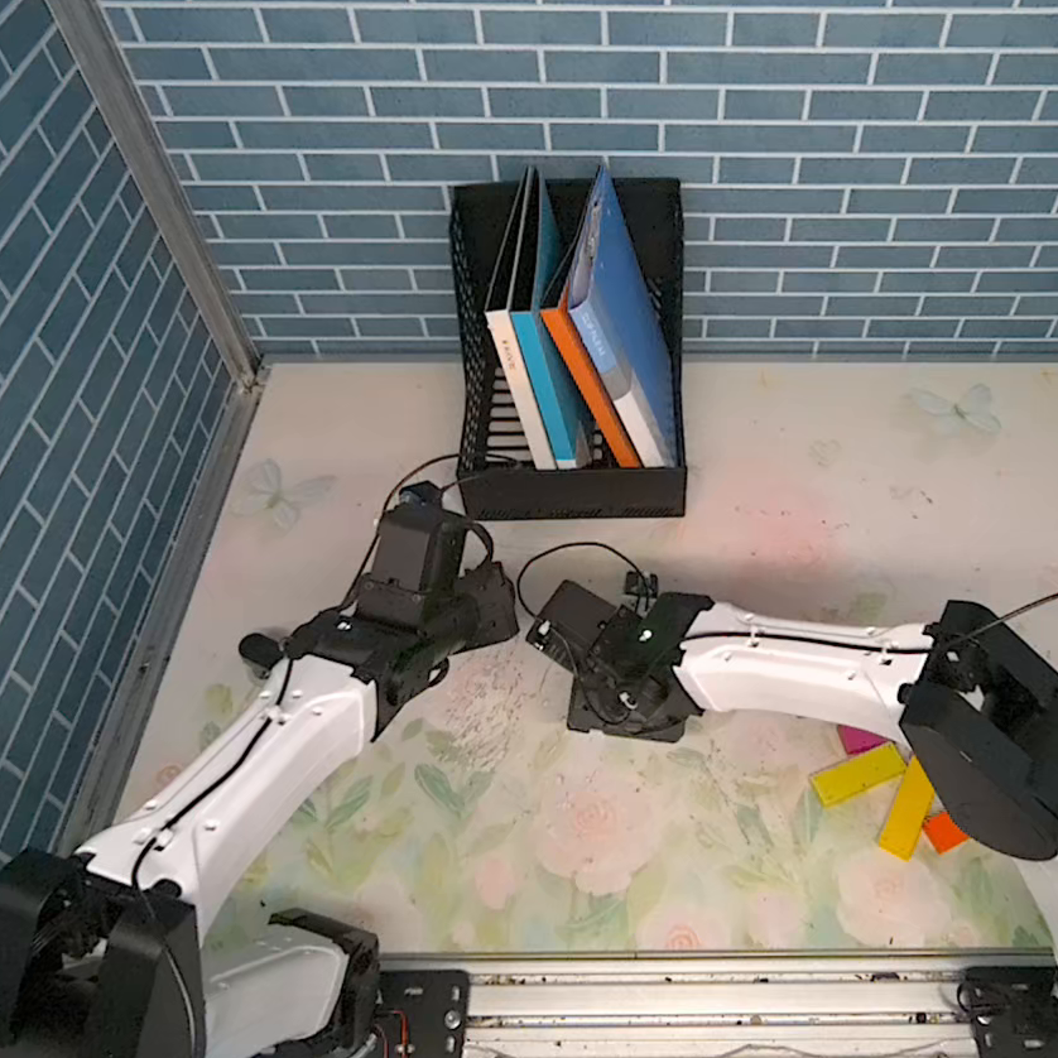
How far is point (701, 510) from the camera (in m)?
1.088
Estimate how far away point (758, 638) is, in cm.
61.8
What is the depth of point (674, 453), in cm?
108.5
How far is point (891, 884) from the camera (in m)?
0.827
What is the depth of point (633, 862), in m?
0.838
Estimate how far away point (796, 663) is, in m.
0.597
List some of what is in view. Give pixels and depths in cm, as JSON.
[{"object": "aluminium base rail", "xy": [799, 1016], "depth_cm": 76.9}, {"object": "blue folder", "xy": [614, 322], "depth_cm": 90.3}, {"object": "orange book", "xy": [624, 457], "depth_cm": 101.3}, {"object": "white book", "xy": [506, 333], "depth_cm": 86.2}, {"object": "teal book", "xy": [548, 364], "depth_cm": 89.8}, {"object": "black mesh file holder", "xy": [494, 470], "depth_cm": 112.4}]
